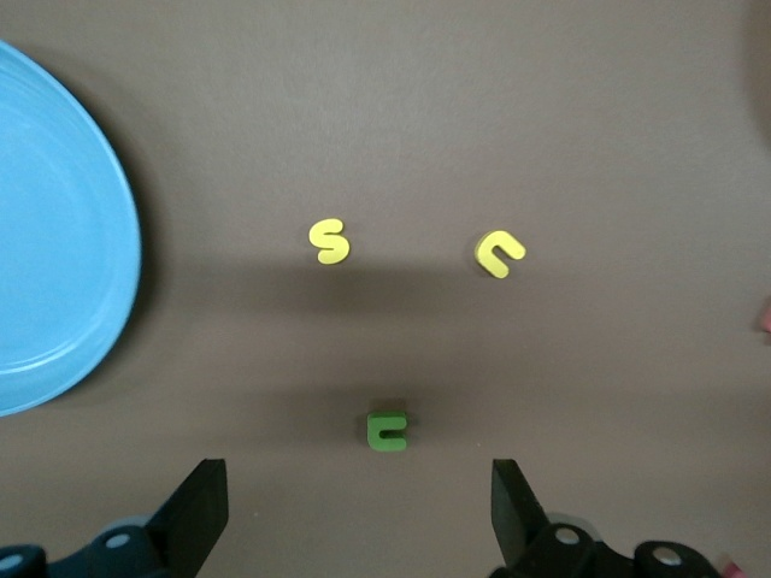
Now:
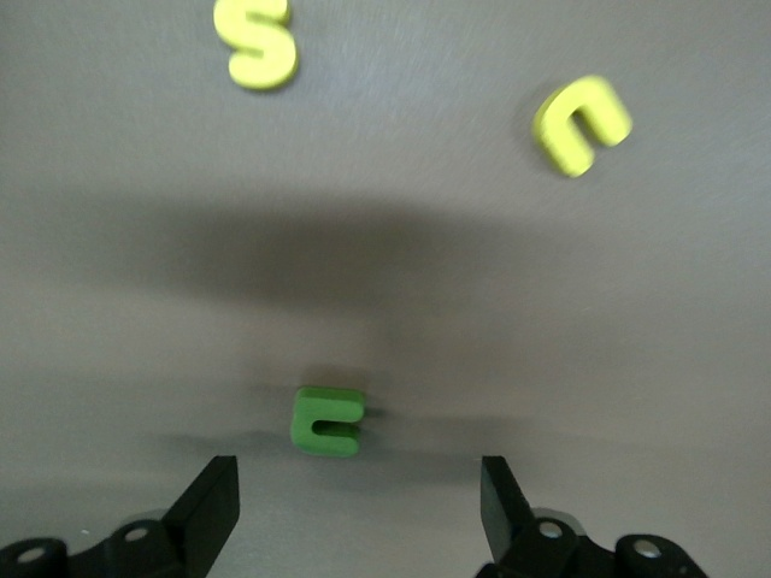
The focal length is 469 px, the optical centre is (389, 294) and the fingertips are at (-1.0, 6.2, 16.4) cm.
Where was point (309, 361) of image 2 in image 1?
[372, 397]
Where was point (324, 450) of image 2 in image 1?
[388, 448]
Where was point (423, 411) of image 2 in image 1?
[442, 418]
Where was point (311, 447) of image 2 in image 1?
[380, 446]
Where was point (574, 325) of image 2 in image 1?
[520, 356]
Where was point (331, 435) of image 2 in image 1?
[390, 438]
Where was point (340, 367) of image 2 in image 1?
[390, 399]
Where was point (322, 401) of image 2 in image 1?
[382, 419]
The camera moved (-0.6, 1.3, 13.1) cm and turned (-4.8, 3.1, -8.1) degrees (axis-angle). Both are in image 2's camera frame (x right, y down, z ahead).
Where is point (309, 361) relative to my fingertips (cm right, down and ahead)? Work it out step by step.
In image 1: (372, 397)
Lens distortion: small
With the camera's turn undone = (372, 397) rotated by (4.8, -3.1, 8.1) degrees = (336, 352)
Shift in x = 336 - 309 = 27 px
Pixels from centre = 336 - 389 = -53 px
Depth = (focal length × move right - pixels from centre × move ahead) / shift = (469 × (-0.6) - (-53) × 13.1) / 27 = (-281.4 - (-694.3)) / 27 = 412.9 / 27 = 15.3 cm
Right of the camera = (x - centre x) × depth / focal length = (309 - 389) × 15.3 / 469 = -2.6 cm
Down from the camera = (y - centre y) × depth / focal length = (361 - 294) × 15.3 / 469 = 2.2 cm
Offset = (right, down, depth) - fingertips = (-2.6, 2.2, 15.3) - (-1.0, 6.2, 16.4) = (-1.6, -4.0, -1.1) cm
Is that point where the fingertips would close? no
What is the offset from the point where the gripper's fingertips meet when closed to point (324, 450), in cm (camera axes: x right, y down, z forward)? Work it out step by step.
In image 1: (388, 448)
Lens distortion: small
With the camera's turn undone = (388, 448) rotated by (4.8, -3.1, 8.1) degrees = (344, 403)
Shift in y = 403 - 450 = -47 px
Pixels from centre = 403 - 294 = 109 px
Depth = (focal length × move down - pixels from centre × move ahead) / shift = (469 × 1.3 - 109 × 13.1) / (-47) = (609.7 - 1427.9) / (-47) = -818.2 / (-47) = 17.4 cm
Right of the camera = (x - centre x) × depth / focal length = (324 - 389) × 17.4 / 469 = -2.4 cm
Down from the camera = (y - centre y) × depth / focal length = (450 - 294) × 17.4 / 469 = 5.8 cm
Offset = (right, down, depth) - fingertips = (-2.4, 5.8, 17.4) - (-1.0, 6.2, 16.4) = (-1.4, -0.4, 1.0) cm
Is that point where the fingertips would close? maybe
